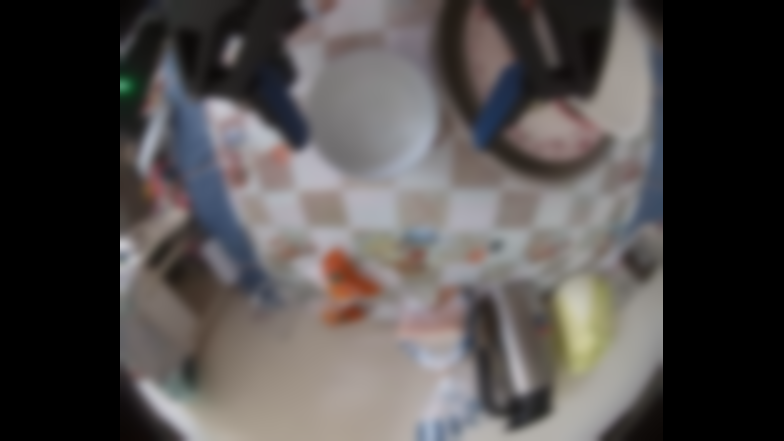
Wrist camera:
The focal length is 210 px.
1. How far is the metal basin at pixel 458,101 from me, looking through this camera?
~139 millimetres
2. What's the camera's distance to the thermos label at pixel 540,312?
~256 millimetres
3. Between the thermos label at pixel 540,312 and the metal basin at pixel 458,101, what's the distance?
~351 millimetres
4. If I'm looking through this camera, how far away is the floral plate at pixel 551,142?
~155 millimetres
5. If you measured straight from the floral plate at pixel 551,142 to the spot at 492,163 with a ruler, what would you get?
~78 millimetres
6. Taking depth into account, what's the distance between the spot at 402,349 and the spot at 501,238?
~306 millimetres
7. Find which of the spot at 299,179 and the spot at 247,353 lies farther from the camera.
the spot at 247,353
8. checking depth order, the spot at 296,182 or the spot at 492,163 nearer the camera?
the spot at 492,163
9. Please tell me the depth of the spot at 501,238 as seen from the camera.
~270 millimetres
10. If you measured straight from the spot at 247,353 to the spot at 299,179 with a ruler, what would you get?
~469 millimetres
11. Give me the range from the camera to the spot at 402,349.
~368 millimetres
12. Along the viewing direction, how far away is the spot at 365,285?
~311 millimetres
